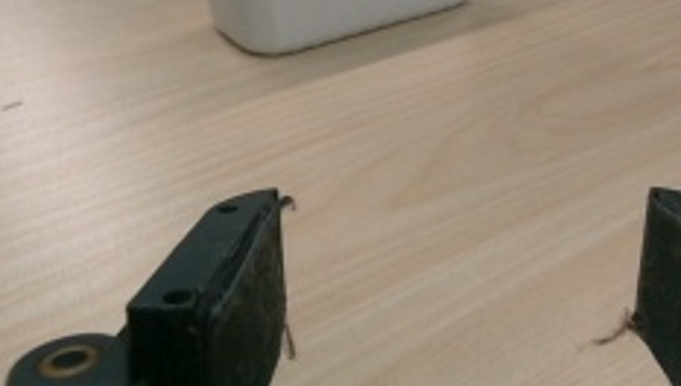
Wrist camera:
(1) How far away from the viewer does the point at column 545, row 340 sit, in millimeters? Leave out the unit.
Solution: 165
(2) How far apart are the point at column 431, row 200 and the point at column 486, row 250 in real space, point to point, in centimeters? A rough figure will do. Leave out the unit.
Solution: 3
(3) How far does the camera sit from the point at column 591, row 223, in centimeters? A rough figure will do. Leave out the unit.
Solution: 20
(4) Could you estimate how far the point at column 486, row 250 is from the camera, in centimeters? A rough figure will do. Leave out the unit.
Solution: 19
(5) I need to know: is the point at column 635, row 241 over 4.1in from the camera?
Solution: Yes
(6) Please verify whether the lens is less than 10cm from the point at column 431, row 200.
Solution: No
